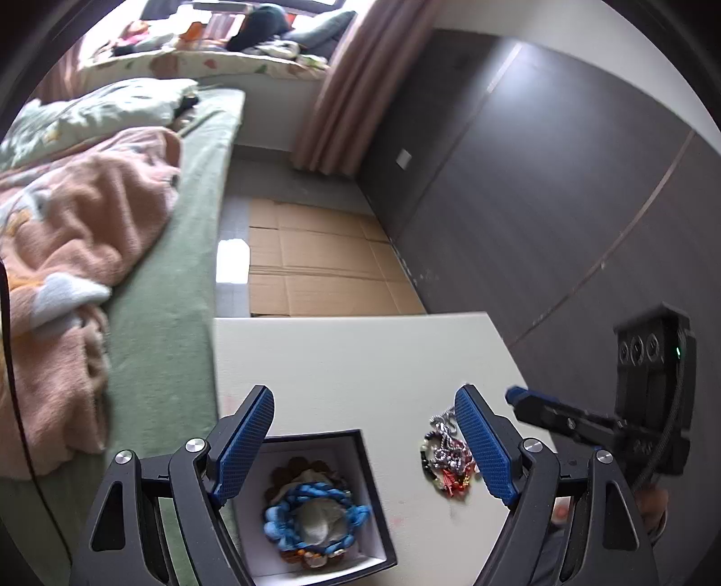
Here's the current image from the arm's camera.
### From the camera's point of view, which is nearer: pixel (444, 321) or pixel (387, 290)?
Pixel (444, 321)

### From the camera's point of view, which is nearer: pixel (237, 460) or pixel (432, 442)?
Pixel (237, 460)

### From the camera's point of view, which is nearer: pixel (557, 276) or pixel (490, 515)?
Pixel (490, 515)

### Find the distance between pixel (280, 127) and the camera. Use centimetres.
127.7 cm

